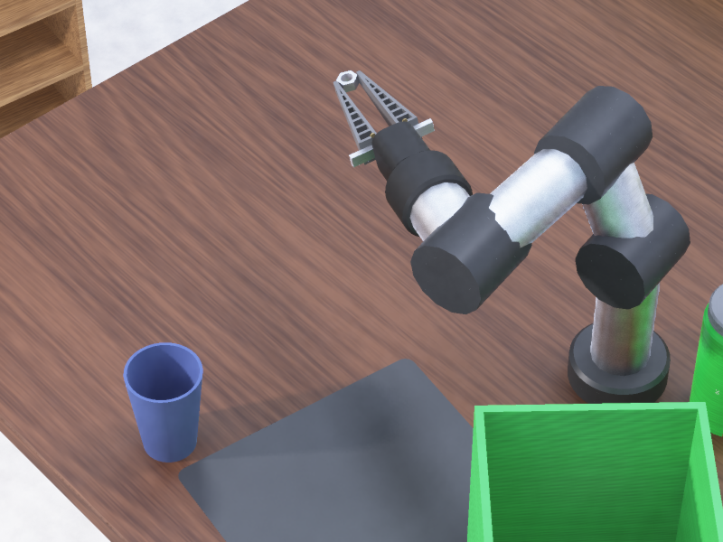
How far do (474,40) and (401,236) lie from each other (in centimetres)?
32.8

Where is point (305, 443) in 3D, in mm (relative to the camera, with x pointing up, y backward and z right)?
(-169, -2198, -55)

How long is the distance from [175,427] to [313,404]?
161mm

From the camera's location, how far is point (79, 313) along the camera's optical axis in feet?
7.602

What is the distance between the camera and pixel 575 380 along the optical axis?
7.310ft

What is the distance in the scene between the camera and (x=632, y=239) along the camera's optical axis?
2.083 metres

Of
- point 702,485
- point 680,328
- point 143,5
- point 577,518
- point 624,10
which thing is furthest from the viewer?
point 143,5

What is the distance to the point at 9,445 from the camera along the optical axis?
11.189 feet

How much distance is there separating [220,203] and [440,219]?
45.1 centimetres

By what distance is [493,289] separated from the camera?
201.9cm

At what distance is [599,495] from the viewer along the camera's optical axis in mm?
2030

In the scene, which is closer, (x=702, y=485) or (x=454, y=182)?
(x=702, y=485)

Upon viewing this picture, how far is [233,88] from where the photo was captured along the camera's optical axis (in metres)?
2.552

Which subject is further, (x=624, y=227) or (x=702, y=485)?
(x=624, y=227)

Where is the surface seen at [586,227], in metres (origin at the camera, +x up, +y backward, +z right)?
(0.047, -2.401, 0.240)

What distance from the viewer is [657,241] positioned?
209.2 cm

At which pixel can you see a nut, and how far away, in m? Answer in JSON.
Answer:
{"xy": [351, 80], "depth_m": 2.225}

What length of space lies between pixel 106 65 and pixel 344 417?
1.904 meters
